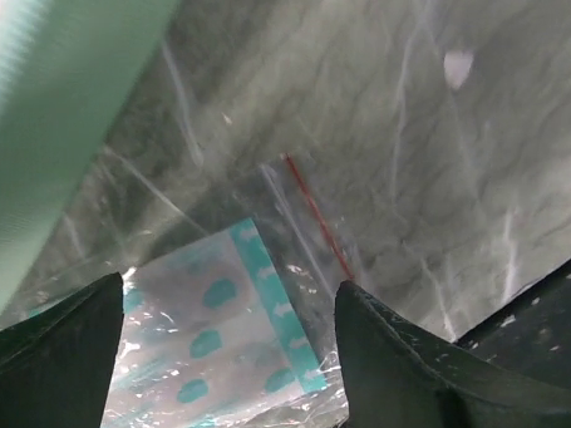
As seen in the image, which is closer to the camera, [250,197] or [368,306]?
[368,306]

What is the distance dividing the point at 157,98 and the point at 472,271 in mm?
115

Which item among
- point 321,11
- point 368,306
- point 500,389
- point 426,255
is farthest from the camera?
point 426,255

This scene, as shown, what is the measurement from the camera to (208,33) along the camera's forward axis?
0.14 m

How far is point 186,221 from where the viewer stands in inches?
6.22

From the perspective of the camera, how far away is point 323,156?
0.15m

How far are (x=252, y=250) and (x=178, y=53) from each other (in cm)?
6.4

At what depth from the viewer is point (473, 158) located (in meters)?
0.15

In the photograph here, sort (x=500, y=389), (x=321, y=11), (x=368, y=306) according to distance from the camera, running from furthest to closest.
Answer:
1. (x=321, y=11)
2. (x=368, y=306)
3. (x=500, y=389)

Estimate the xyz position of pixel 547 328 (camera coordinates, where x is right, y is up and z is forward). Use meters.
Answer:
(0.088, -0.039, 0.170)

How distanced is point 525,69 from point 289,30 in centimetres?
6.9

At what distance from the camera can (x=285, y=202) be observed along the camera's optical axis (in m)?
0.16

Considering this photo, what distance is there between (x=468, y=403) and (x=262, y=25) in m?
0.12

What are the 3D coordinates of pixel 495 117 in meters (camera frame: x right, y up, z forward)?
(0.062, 0.029, 0.152)

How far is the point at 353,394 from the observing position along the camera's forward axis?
125 mm

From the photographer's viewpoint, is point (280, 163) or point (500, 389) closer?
point (500, 389)

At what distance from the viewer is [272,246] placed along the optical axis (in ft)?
0.53

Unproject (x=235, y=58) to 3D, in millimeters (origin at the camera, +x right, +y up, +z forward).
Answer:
(-15, 46, 145)

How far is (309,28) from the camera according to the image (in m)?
0.14

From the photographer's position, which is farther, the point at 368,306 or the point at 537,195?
the point at 537,195

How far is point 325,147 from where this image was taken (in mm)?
153

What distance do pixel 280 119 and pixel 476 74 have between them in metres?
0.06

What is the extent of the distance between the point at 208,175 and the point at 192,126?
0.052 ft
